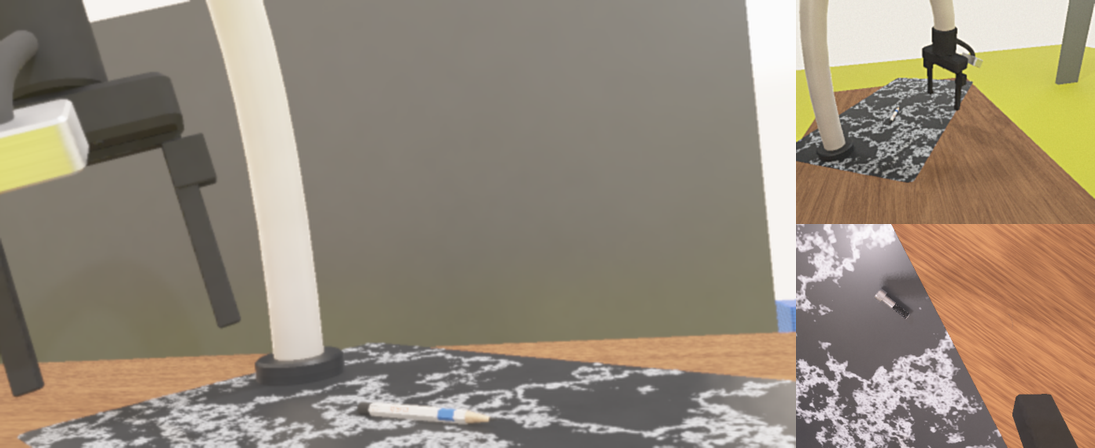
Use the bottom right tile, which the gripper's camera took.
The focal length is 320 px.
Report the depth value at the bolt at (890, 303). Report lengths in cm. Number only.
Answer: 18.7
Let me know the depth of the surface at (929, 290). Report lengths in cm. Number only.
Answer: 18.7
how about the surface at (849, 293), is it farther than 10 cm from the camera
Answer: Yes
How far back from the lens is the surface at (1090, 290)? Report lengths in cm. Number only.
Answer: 17.8
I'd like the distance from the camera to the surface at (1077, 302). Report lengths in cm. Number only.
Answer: 18.2
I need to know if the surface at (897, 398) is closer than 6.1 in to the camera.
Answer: No
